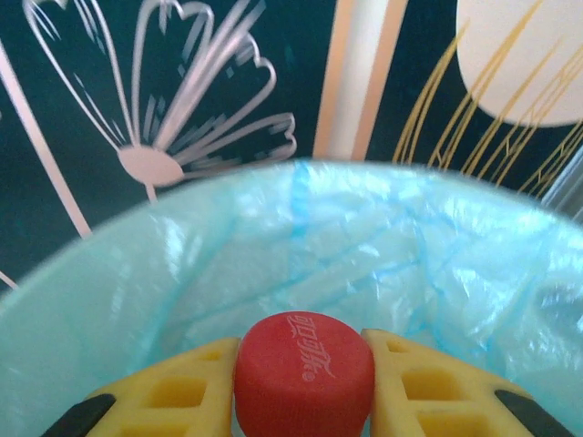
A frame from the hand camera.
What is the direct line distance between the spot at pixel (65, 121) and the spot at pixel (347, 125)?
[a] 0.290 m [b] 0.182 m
b
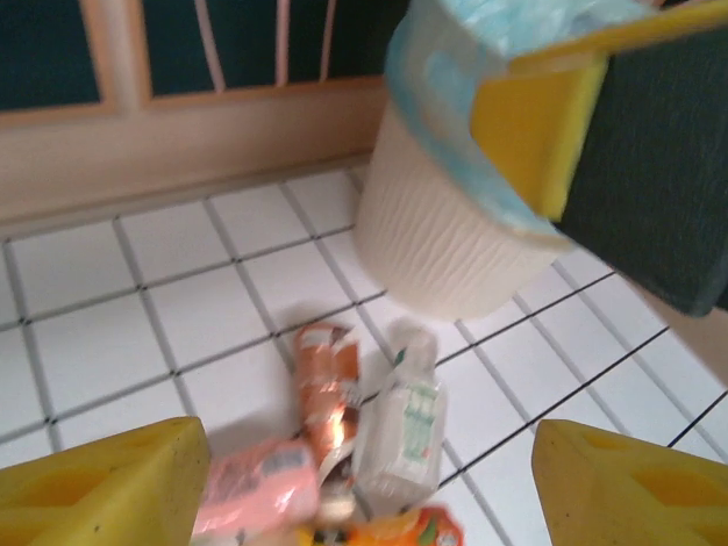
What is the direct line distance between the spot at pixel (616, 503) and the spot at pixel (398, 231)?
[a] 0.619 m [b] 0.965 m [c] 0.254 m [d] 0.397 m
d
